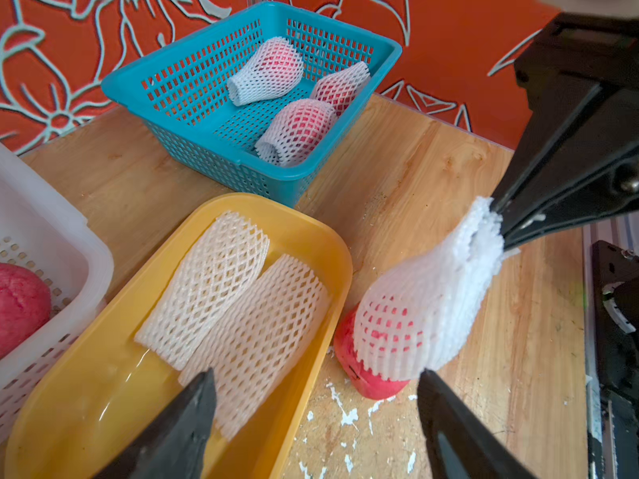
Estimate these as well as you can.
lateral and vertical TCP move to the yellow tray at pixel (110,384):
16.9 cm to the left, then 11.7 cm down
left or right from the jaws to the blue basket at pixel (169,87):
left
forward reach from the jaw tips to the blue basket at pixel (169,87):
34.5 cm
Hand cam up/down from the gripper's centerline for the blue basket at pixel (169,87):
up
